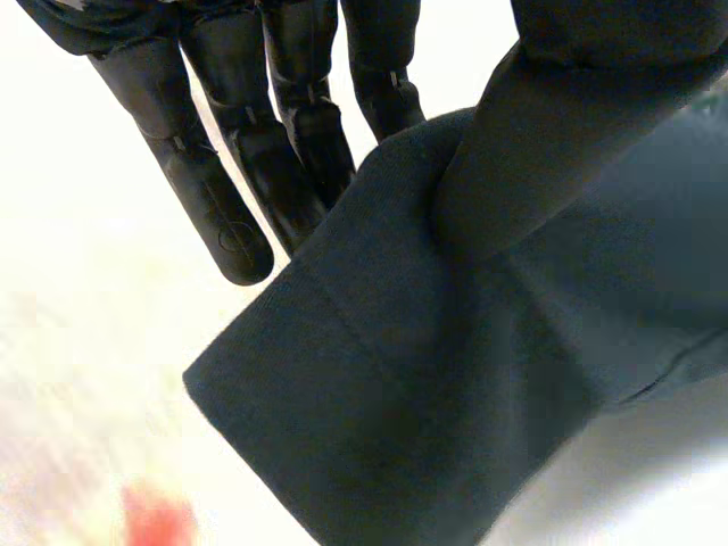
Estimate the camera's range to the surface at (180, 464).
Maybe 54.6 cm.
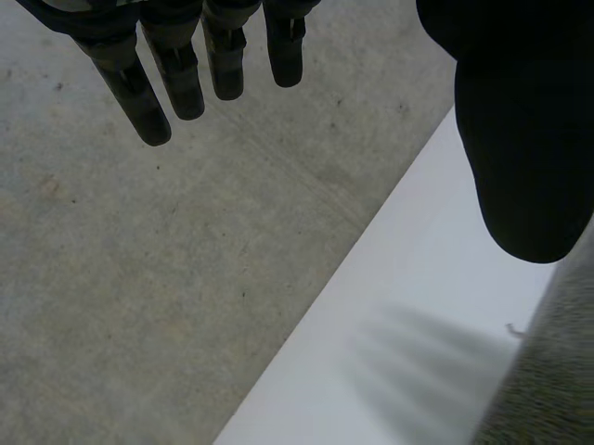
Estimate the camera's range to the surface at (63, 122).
Maybe 50.5 cm.
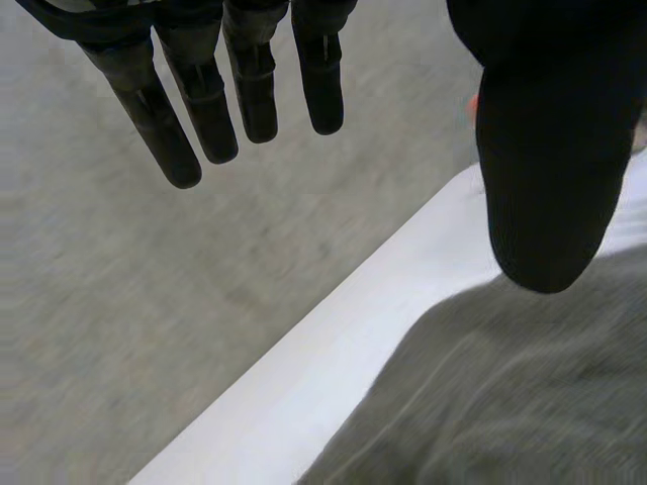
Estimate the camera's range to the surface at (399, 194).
Maybe 86.9 cm.
